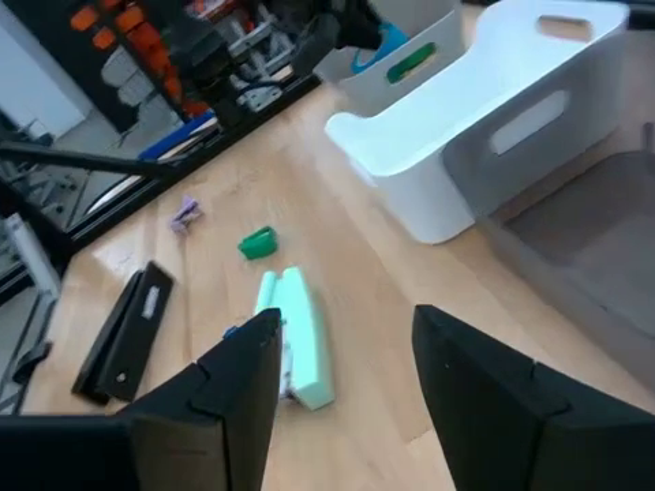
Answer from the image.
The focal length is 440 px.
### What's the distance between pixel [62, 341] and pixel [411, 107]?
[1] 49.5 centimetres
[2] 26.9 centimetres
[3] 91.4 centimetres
1

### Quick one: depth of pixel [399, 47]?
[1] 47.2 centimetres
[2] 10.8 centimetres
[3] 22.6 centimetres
1

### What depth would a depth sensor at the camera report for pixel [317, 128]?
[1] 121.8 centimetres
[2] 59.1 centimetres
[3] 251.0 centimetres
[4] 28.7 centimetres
2

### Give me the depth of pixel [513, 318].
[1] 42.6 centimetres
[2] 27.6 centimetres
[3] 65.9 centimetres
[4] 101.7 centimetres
2

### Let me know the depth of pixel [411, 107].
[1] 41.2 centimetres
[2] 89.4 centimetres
1

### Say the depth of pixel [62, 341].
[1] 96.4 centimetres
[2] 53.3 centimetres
2

